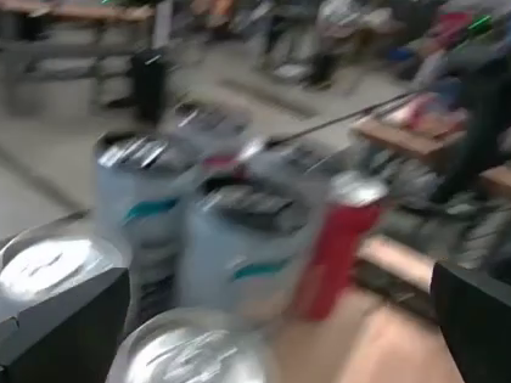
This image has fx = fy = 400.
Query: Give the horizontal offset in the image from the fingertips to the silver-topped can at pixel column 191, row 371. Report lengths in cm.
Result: left by 2.6 centimeters
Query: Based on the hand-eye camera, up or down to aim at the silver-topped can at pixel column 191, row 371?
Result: down
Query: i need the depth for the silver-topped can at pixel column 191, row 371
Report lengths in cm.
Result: 14.2 centimeters
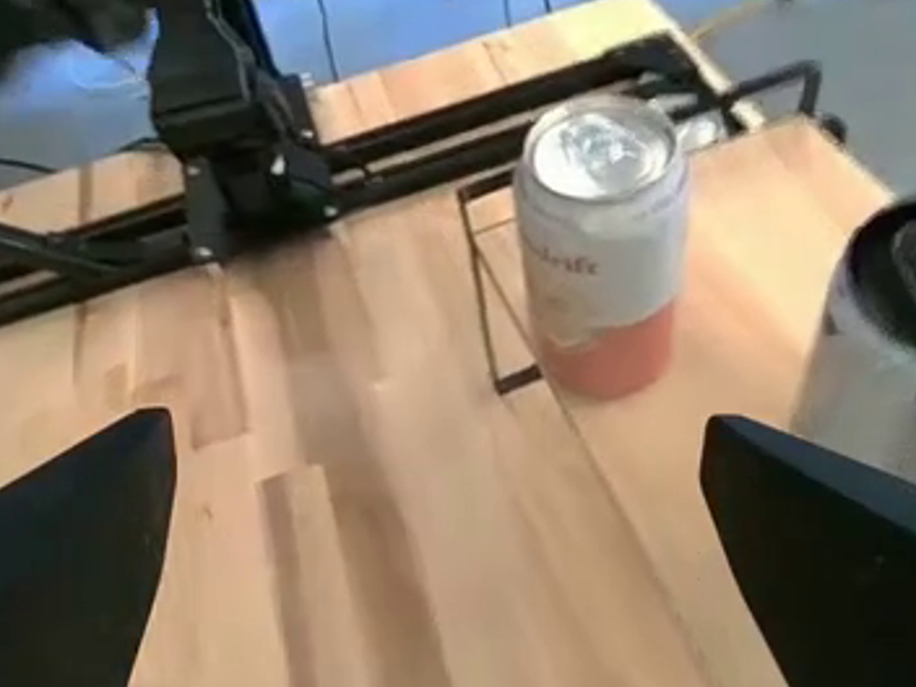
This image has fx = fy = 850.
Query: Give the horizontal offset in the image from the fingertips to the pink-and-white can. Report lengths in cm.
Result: right by 6.7 centimeters
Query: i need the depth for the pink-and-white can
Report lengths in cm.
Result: 30.2 centimeters
